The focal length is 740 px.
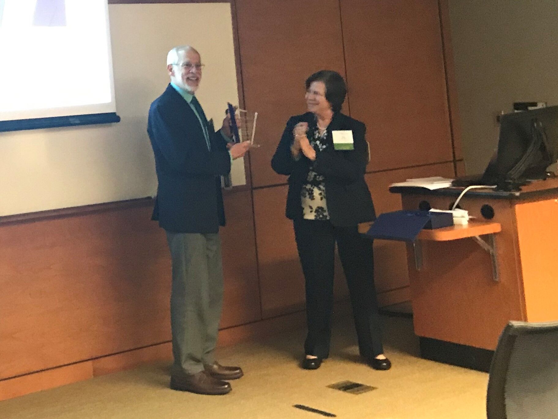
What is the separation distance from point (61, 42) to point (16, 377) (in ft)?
5.70

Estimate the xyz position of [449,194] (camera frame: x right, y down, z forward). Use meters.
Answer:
(0.82, -0.07, 3.56)

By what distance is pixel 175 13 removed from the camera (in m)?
4.27

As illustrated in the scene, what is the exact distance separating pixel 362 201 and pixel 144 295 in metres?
1.38

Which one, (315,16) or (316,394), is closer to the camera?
(316,394)

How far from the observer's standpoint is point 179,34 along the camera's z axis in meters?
4.28

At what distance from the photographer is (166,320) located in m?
4.27

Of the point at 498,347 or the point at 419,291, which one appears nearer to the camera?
the point at 498,347

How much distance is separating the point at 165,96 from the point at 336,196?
950 millimetres

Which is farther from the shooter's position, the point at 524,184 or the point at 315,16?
the point at 315,16

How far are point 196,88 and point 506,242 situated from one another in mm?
1641

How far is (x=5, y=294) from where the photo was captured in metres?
3.79

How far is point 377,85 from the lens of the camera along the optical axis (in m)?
5.11

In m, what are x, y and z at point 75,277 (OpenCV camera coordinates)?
(-1.09, 0.36, 3.99)

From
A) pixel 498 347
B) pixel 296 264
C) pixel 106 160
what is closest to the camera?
pixel 498 347

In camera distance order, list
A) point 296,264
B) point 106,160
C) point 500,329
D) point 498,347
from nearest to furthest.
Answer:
point 498,347, point 500,329, point 106,160, point 296,264

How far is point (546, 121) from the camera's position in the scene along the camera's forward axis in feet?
11.1

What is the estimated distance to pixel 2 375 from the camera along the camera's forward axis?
3.78 meters

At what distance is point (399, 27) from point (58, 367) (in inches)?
126

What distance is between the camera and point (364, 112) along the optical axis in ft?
16.6

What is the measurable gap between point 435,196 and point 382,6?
6.56 feet

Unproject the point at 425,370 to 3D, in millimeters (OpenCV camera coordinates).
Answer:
(722, 794, 3662)

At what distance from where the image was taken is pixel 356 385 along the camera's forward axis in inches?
138
